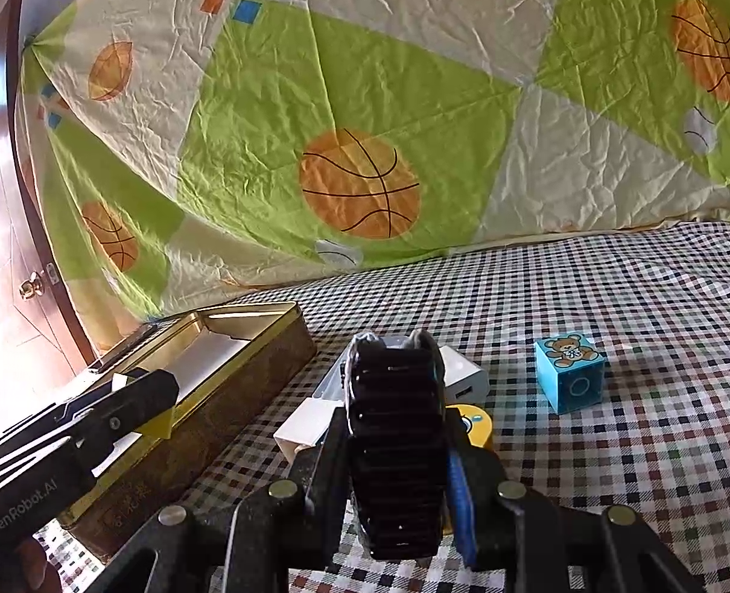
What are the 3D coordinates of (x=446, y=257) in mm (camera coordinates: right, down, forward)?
(111, -55, 502)

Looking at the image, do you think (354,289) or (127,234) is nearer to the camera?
(354,289)

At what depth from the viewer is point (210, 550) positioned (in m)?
0.061

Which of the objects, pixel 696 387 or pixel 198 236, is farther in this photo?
pixel 198 236

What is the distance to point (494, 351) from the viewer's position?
0.272 metres

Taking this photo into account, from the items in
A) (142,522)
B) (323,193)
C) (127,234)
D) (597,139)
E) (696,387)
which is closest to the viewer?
(696,387)

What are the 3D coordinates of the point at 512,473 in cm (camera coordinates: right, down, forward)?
(7.4, 8.9, 16.2)

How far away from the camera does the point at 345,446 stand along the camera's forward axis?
0.097 metres

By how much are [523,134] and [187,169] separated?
0.485m

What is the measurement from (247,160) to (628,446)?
53.7 cm

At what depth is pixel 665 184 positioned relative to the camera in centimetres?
35.2

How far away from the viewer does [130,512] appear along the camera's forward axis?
6.91 inches

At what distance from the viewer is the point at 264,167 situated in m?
0.491

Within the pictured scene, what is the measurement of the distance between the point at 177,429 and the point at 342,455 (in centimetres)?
18.3

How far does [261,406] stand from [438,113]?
379 mm

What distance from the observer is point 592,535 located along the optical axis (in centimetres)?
5.5

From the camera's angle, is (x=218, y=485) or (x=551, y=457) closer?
(x=551, y=457)

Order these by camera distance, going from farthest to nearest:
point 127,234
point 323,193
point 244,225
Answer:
point 127,234 > point 244,225 > point 323,193

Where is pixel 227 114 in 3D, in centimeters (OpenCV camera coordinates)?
(-20.2, -26.5, 46.5)

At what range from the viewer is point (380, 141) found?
1.446ft

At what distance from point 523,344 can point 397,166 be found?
284 mm

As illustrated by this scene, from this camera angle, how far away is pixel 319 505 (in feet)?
0.238

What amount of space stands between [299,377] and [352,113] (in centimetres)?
32.7
